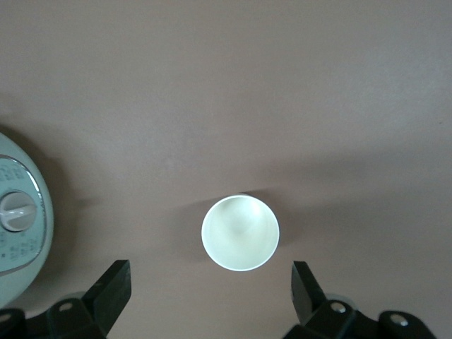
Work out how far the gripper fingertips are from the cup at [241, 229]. 7.1 inches
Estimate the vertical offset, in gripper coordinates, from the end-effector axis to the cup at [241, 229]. down by 1.0 inches
